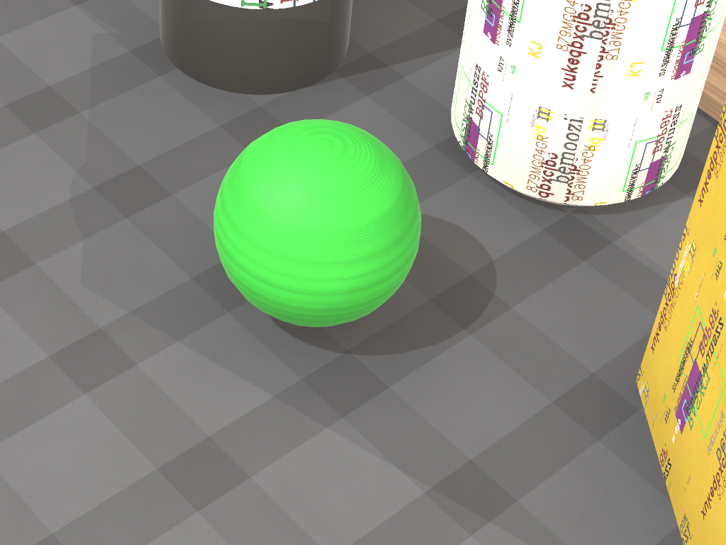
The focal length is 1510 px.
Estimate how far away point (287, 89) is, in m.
0.584
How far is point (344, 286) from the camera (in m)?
0.460
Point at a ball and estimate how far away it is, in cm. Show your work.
Pixel: (317, 223)
Edges: (317, 119), (317, 326)
Size in pixels = 326 - 119 = 207 px
Physical size ≈ 6.5 cm
Distance from the camera = focal length * physical size / size in pixels = 1510 * 6.5 / 207 = 47.4 cm
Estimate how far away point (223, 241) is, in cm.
46.9
